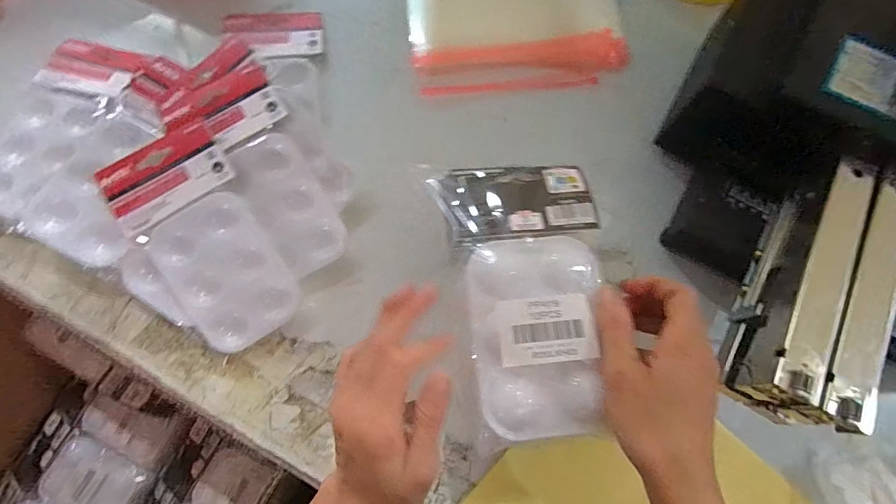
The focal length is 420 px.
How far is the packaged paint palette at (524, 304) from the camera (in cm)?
27.3
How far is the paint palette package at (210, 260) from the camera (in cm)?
35.4
